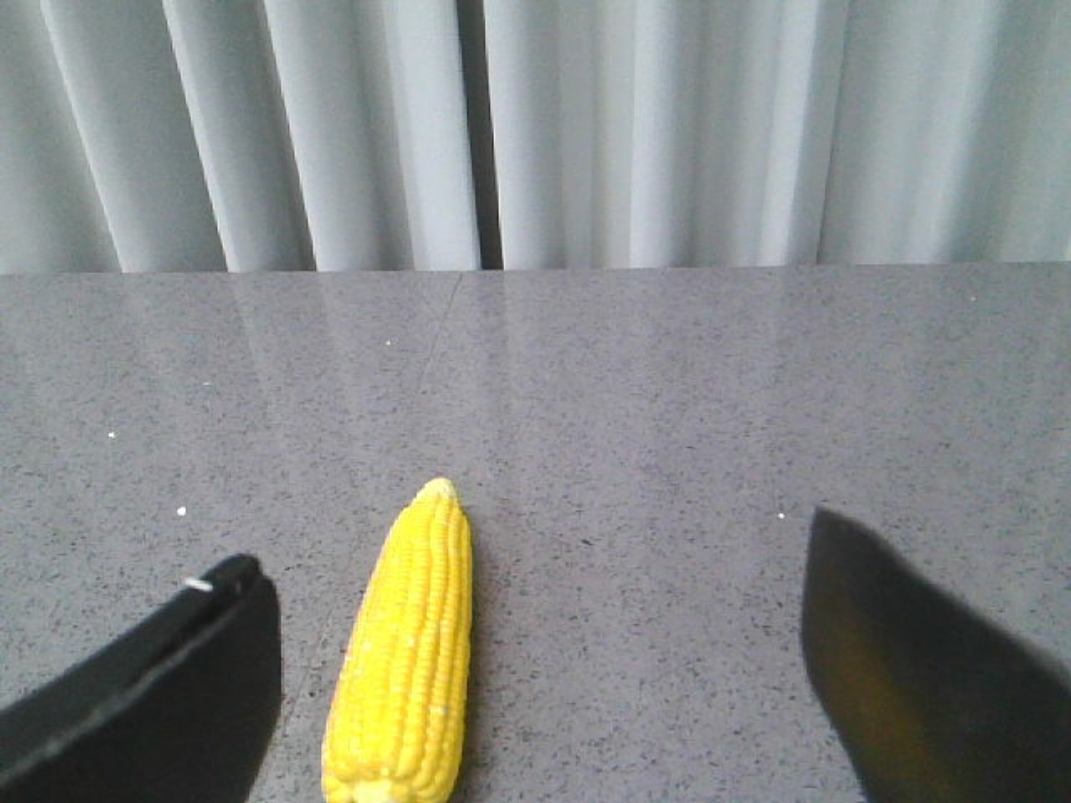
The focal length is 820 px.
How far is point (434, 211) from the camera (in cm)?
74.0
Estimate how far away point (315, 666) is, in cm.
37.5
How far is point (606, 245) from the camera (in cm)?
75.8
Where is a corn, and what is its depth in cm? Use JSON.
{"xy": [405, 649], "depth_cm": 32.1}
